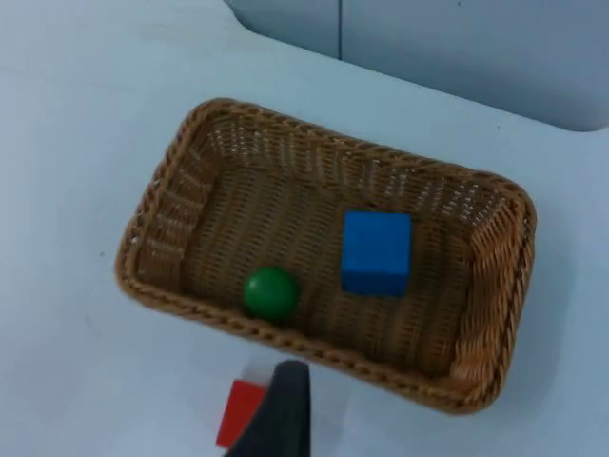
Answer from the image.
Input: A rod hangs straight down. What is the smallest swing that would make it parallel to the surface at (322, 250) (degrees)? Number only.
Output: 89
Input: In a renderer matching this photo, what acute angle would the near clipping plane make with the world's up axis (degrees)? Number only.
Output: 66
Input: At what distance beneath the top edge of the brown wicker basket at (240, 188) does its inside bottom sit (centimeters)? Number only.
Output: 5.5
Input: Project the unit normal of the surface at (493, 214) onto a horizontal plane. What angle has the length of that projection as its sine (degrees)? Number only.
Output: 63
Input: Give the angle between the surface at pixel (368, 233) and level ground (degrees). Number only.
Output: 1
